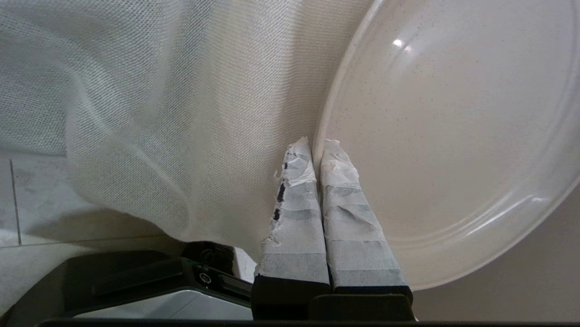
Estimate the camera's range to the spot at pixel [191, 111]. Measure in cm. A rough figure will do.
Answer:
12 centimetres
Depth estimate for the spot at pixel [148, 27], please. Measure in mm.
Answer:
100 millimetres
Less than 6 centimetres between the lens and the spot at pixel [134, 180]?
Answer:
no
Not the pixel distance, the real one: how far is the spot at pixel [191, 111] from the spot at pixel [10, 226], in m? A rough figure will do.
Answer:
0.64 metres
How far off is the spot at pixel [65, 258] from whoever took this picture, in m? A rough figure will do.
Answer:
0.59 metres
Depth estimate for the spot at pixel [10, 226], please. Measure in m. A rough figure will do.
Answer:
0.53 metres
